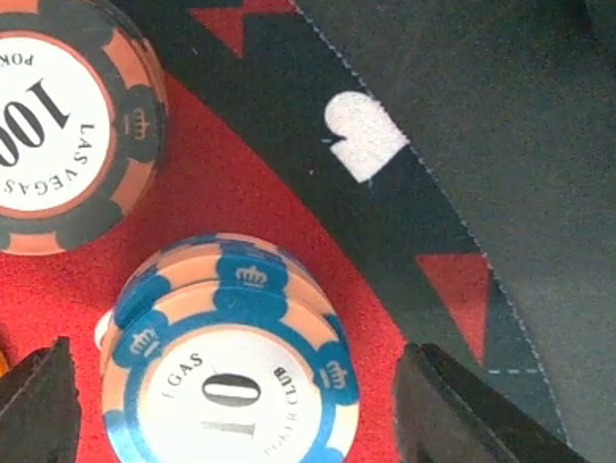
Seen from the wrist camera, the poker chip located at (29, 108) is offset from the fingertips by 3.1 cm to the left.
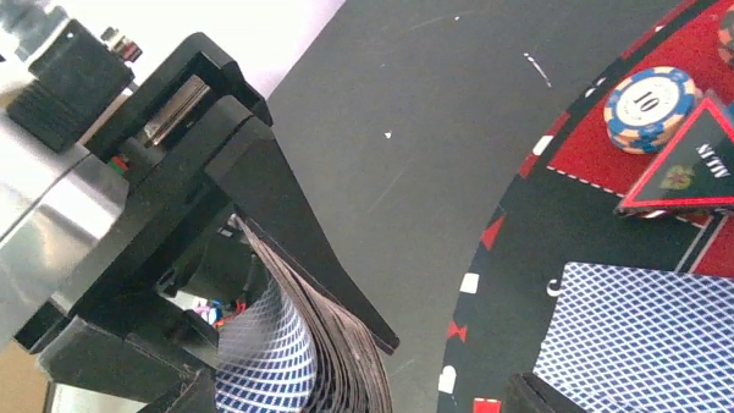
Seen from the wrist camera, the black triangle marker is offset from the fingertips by 15.0 cm to the right.
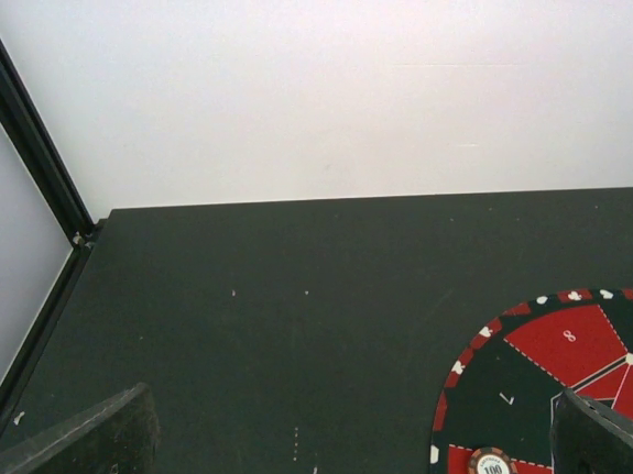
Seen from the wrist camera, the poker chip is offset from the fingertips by 11.1 cm to the right.
